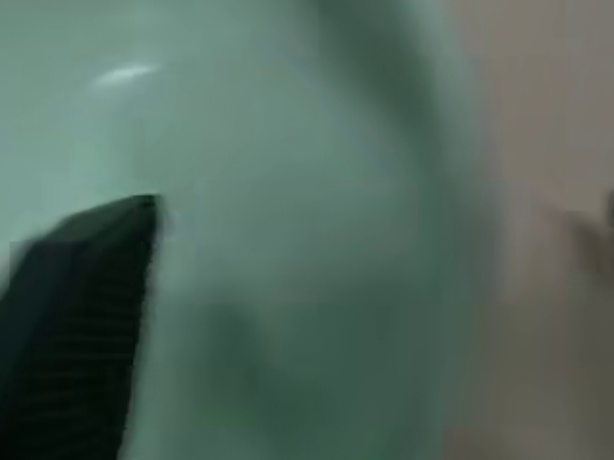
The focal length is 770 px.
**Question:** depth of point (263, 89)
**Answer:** Roughly 5.4 inches.

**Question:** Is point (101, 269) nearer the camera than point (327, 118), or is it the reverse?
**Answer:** Point (101, 269).

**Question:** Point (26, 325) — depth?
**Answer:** Roughly 2.7 inches.

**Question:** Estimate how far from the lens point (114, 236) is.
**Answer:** Roughly 3.4 inches.

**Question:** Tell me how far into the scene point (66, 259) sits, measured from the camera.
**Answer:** Roughly 3.1 inches.

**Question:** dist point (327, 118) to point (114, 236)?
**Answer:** Roughly 2.1 inches.

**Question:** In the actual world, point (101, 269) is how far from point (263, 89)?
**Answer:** Roughly 2.6 inches.

